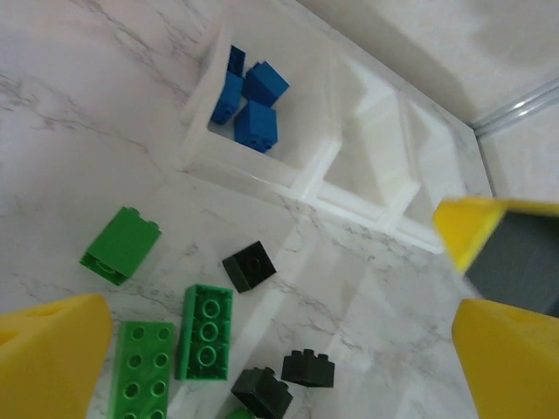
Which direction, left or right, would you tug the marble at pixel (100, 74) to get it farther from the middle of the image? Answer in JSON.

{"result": "left"}

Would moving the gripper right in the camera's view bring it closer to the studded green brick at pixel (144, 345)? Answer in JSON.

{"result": "no"}

